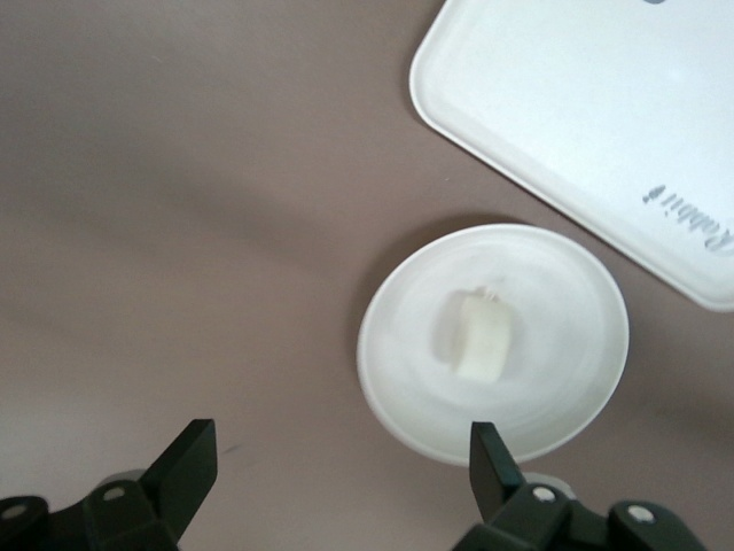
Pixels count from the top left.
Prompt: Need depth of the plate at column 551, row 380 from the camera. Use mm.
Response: 361

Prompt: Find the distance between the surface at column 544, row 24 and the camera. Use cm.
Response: 28.1

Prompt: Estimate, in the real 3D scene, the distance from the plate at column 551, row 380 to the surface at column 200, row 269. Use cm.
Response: 29.4

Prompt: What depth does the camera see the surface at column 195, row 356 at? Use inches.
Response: 14.4

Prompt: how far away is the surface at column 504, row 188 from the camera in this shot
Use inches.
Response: 12.5

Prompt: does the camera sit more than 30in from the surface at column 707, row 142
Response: No.

